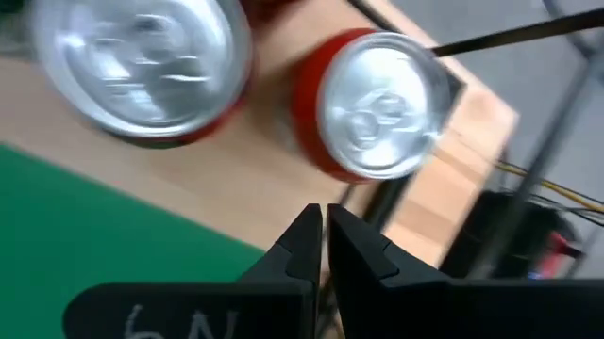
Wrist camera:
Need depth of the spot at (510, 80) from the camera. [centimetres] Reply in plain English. The depth of the spot at (510, 80) is 142.9 centimetres.
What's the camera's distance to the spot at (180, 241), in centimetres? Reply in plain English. Seen from the camera, the spot at (180, 241) lies at a depth of 22.6 centimetres.
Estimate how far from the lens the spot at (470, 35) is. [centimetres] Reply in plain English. Looking through the camera, the spot at (470, 35) is about 130.6 centimetres away.
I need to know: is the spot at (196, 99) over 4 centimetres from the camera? Yes.
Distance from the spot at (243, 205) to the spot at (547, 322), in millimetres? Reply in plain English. Measured point to point, the spot at (547, 322) and the spot at (243, 205) are 211 millimetres apart.
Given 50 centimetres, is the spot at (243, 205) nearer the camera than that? Yes.
